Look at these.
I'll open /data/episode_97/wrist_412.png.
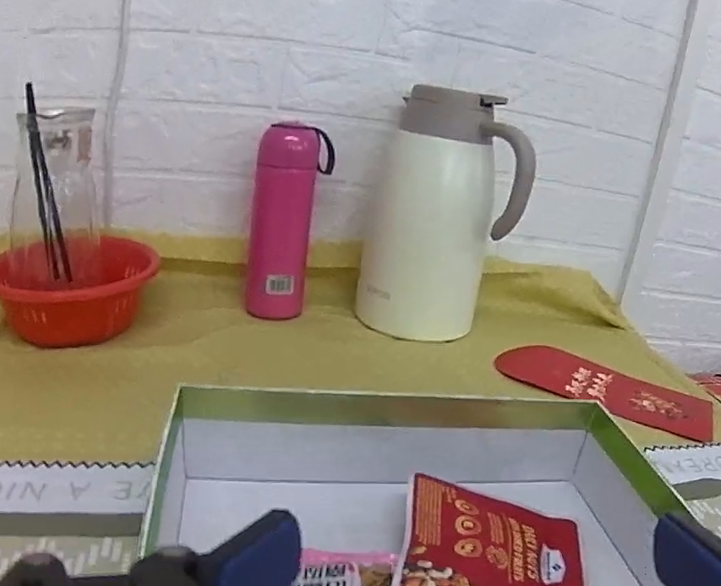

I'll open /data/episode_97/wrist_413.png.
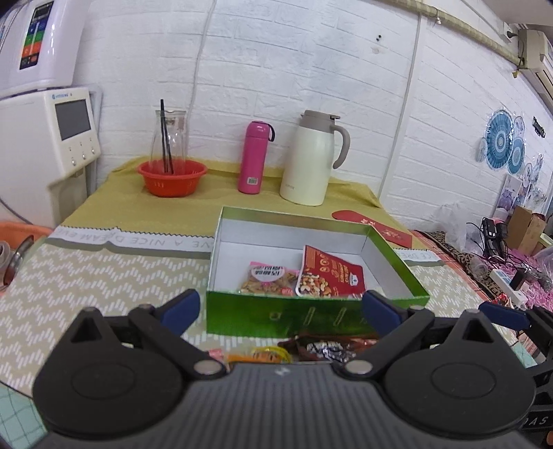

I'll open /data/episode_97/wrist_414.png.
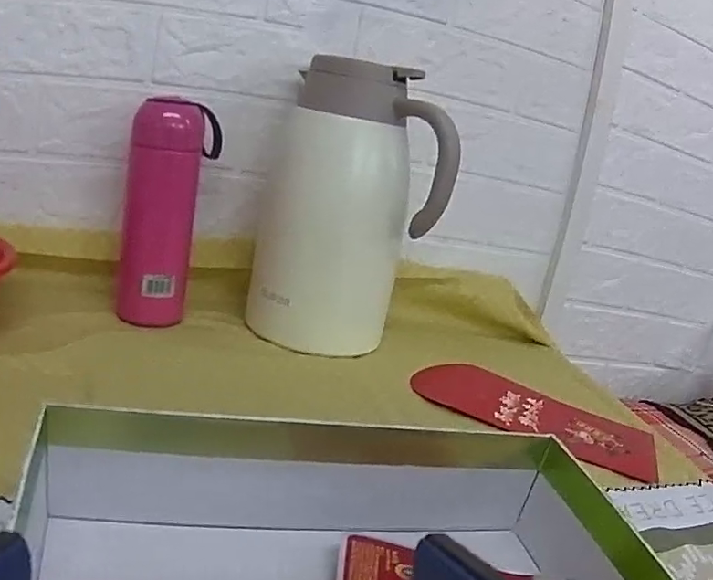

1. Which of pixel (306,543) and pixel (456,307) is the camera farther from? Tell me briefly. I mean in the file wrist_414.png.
Pixel (456,307) is further.
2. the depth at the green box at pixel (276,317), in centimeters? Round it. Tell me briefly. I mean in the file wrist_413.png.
About 27 cm.
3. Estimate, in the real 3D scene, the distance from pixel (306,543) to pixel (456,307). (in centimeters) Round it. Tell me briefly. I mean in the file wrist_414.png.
Around 45 cm, point to point.
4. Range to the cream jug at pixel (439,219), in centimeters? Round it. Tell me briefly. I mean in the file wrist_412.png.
Somewhere near 62 cm.
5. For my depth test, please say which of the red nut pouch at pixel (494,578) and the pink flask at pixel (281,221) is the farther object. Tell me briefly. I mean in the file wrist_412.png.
the pink flask
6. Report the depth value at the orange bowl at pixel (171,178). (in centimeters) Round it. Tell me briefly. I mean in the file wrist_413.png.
The orange bowl at pixel (171,178) sits about 53 cm away.
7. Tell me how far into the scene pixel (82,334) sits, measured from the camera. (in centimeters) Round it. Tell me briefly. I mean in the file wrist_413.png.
Its depth is about 7 cm.
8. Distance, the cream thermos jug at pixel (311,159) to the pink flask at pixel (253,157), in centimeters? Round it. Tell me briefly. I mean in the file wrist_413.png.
Estimated: 16 cm.
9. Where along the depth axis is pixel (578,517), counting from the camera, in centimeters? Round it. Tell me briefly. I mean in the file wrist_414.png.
It's 34 cm away.
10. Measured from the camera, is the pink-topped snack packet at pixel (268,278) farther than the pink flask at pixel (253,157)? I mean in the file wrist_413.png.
no
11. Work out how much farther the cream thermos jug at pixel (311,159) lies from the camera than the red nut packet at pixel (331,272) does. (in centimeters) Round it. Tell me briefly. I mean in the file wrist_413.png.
Around 28 cm deeper.
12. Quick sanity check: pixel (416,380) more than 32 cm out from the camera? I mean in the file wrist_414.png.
yes
